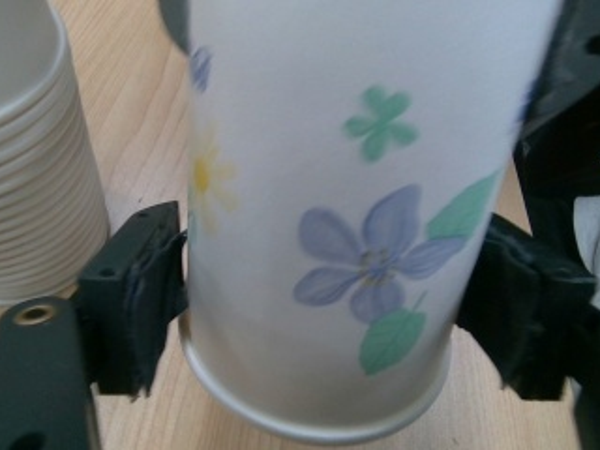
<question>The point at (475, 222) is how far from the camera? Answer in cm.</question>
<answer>Roughly 6.9 cm from the viewpoint.</answer>
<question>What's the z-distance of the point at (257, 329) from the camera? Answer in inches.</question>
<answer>Depth: 2.9 in.</answer>
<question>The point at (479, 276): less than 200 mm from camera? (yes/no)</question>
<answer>Yes.</answer>
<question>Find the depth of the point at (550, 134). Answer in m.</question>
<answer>Roughly 0.340 m from the viewpoint.</answer>
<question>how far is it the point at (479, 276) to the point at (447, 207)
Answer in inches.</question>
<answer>Somewhere around 1.3 in.</answer>
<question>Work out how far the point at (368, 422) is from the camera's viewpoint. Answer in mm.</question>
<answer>Somewhere near 85 mm.</answer>
